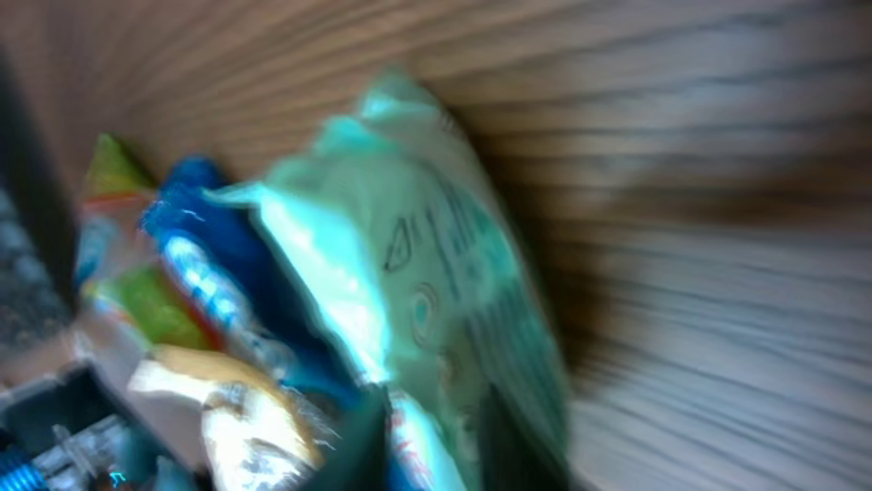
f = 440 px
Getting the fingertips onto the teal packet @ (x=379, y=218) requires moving 1 cm to the left, 4 cm up and 1 cm forward.
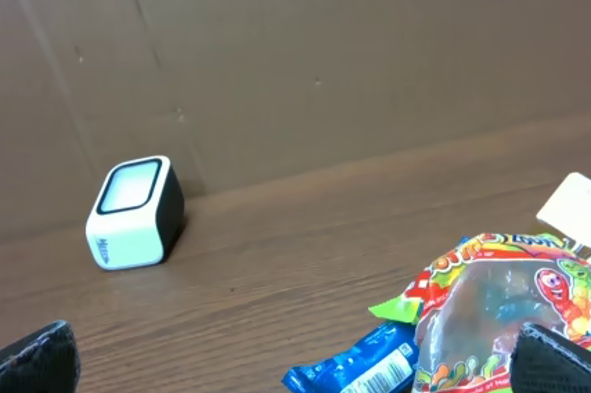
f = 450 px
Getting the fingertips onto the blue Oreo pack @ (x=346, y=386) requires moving 3 cm to the right, 14 cm down and 12 cm forward.
